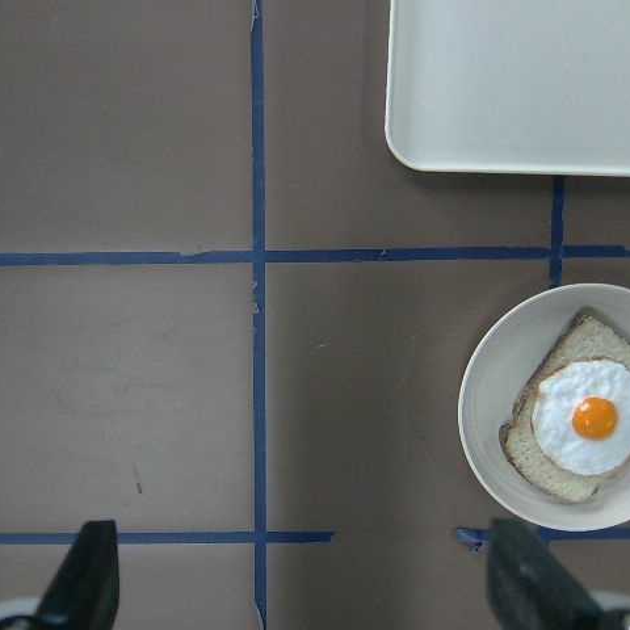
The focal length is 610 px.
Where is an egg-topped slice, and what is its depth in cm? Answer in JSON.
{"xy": [589, 414], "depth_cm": 47.0}
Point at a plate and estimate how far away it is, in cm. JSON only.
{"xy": [516, 344], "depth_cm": 49.2}
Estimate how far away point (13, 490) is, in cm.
51.8
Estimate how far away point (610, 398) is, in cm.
47.1
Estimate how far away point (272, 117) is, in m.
0.48
